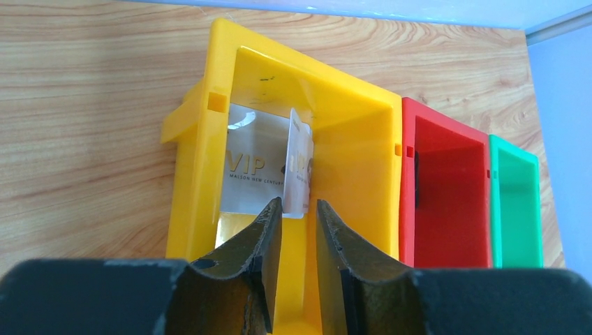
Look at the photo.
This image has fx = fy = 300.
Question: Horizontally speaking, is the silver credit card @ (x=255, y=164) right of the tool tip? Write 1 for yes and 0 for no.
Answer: 0

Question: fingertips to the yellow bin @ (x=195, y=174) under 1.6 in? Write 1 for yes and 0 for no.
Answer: 0

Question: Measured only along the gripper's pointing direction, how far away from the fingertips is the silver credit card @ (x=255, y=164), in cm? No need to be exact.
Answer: around 4 cm

